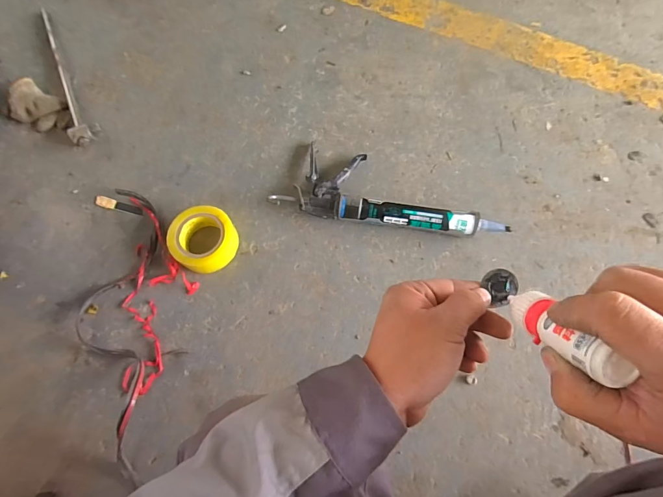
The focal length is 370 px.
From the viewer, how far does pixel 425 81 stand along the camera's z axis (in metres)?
0.824

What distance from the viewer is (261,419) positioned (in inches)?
9.50

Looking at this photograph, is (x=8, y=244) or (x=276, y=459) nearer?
(x=276, y=459)

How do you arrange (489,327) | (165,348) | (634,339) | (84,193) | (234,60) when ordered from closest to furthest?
(634,339)
(489,327)
(165,348)
(84,193)
(234,60)

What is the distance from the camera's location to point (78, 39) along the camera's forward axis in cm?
87.9

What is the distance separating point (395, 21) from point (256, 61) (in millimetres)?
355

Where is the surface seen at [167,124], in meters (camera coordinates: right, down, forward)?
(-0.353, -0.266, 0.786)

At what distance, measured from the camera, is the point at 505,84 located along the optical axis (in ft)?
2.656

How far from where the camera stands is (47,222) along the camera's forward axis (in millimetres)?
698

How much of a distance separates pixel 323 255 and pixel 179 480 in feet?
1.557

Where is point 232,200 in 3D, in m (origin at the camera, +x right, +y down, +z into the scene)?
(-0.196, -0.095, 0.723)

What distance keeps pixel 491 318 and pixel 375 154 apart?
54.8 centimetres

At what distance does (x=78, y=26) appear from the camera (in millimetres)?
896

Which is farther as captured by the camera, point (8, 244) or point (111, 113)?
point (111, 113)

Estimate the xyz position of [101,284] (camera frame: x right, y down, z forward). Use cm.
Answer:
(-41.2, 6.5, 65.6)

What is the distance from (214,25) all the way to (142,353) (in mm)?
772

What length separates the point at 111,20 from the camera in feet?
2.960

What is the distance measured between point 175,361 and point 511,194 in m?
0.694

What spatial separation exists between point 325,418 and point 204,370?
17.46 inches

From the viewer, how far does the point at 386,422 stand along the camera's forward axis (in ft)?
0.750

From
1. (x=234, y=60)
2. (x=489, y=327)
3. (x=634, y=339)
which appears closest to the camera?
(x=634, y=339)

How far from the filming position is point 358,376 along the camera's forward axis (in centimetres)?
23.9
